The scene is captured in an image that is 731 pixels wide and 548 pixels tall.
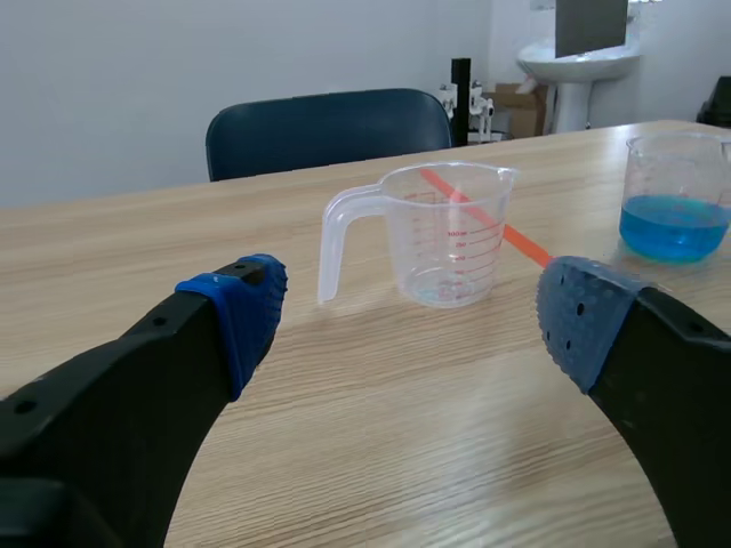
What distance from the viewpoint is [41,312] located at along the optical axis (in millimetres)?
356

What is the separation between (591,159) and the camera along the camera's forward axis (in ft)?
2.080

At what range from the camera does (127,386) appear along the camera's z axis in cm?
7.3

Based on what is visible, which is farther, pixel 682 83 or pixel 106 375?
pixel 682 83

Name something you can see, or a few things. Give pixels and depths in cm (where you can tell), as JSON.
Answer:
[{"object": "empty clear measuring cup", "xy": [443, 234]}, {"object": "blue cup", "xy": [676, 196], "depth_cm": 35.1}]

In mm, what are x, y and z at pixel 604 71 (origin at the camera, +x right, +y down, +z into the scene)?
(1137, -1020, 2148)

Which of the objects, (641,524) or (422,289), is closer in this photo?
(641,524)

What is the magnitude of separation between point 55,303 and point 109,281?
0.143 ft

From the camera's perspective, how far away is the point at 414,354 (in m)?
0.286

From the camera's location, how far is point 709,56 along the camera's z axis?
2145 millimetres

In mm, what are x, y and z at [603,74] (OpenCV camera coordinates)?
(1142, -1013, 2168)

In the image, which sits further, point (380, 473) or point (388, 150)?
point (388, 150)

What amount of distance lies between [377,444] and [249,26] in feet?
4.184

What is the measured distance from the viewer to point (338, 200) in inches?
12.21

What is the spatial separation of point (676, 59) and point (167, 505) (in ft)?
9.343

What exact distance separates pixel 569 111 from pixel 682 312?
102.72 inches

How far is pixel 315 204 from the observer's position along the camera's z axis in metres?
0.530

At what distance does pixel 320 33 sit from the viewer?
1.490m
